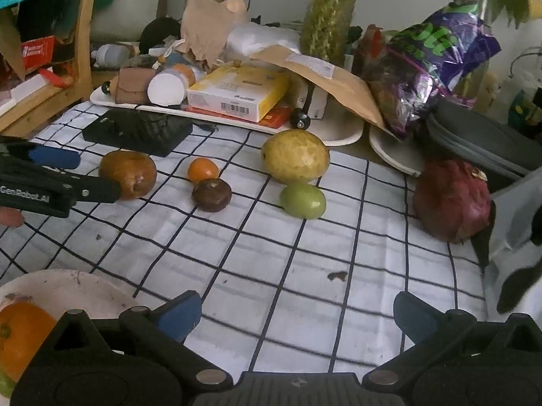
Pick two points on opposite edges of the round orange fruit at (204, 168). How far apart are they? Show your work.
Actual span ≈ 2.8 cm
Edge pixels: (187, 173), (217, 165)
Span in pixels = √((217 - 187)² + (173 - 165)²) = 31 px
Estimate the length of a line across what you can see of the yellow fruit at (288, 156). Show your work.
Actual span ≈ 6.1 cm
Edge pixels: (262, 158), (329, 154)
Span in pixels = √((329 - 262)² + (158 - 154)²) = 67 px
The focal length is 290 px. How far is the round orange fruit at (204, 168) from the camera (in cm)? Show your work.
Distance = focal length × actual span / span in pixels = 290 × 2.8 / 31 = 26.2 cm
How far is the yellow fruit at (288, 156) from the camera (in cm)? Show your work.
Distance = focal length × actual span / span in pixels = 290 × 6.1 / 67 = 26.4 cm
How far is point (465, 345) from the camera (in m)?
0.068
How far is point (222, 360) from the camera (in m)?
0.161
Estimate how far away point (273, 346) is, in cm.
17.2
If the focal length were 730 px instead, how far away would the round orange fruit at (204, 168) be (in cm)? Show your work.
Distance = focal length × actual span / span in pixels = 730 × 2.8 / 31 = 65.9 cm
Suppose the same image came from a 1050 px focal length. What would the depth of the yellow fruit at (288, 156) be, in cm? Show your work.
Distance = focal length × actual span / span in pixels = 1050 × 6.1 / 67 = 95.6 cm
